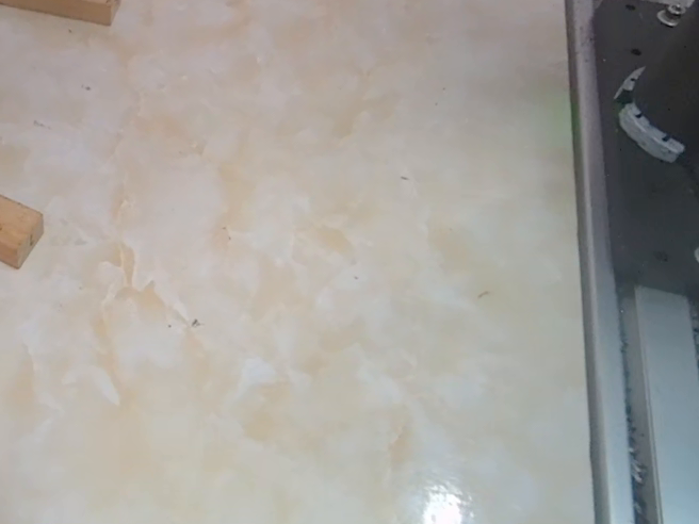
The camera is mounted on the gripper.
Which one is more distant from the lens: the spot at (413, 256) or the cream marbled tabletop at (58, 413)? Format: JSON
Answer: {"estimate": "spot at (413, 256)"}
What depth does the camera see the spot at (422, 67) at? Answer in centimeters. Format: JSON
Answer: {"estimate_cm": 46.7}
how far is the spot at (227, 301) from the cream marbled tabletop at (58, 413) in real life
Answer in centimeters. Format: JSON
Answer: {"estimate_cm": 9.4}
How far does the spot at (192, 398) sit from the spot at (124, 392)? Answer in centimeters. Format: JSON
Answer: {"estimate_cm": 2.9}
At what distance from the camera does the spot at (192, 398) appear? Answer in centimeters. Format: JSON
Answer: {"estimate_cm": 30.6}
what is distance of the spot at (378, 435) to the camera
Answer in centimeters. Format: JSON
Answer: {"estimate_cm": 32.5}
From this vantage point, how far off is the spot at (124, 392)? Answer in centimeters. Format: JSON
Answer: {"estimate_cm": 29.8}
